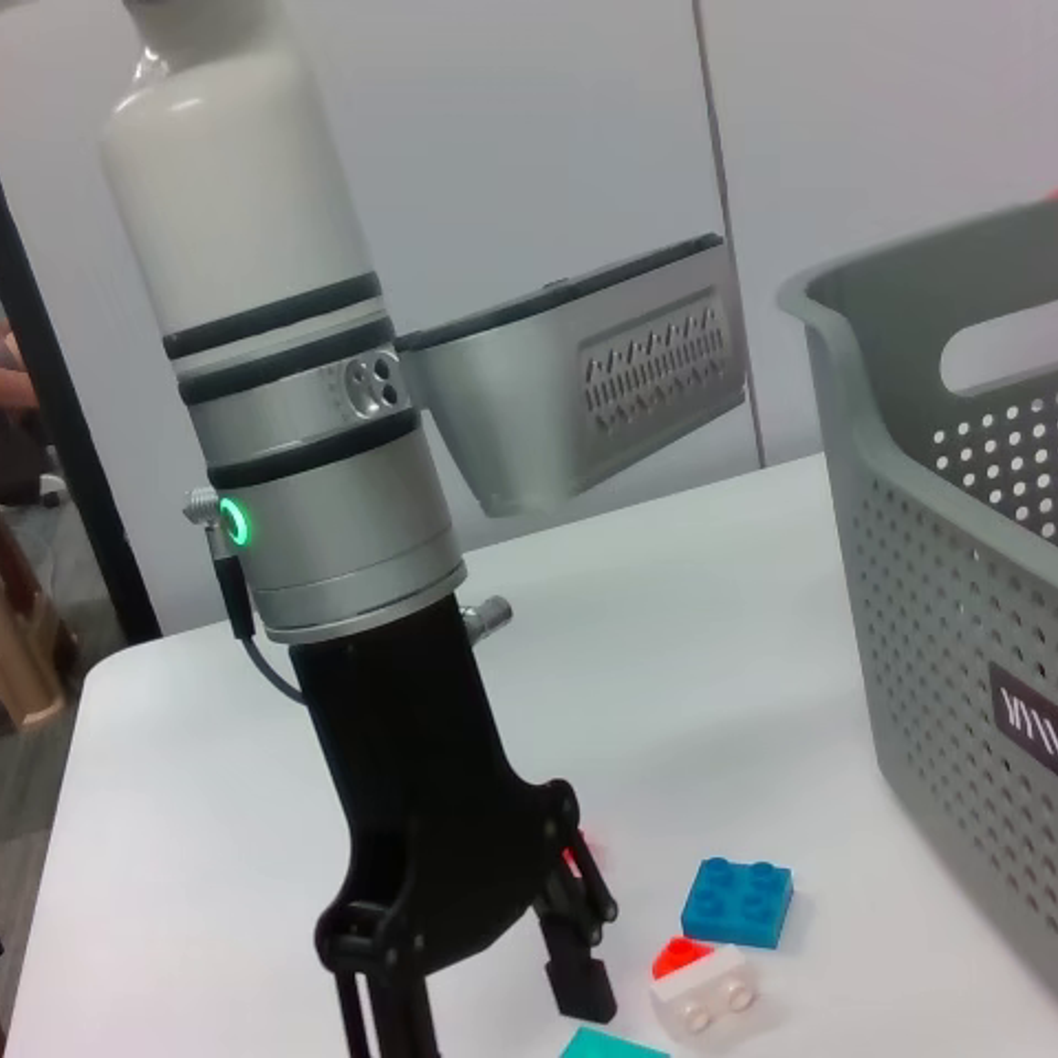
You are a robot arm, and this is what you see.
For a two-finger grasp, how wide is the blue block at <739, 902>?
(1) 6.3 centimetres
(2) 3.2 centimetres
(2) 3.2 centimetres
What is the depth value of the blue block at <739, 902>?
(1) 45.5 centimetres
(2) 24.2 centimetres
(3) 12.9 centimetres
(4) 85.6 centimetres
(1) 45.5 centimetres
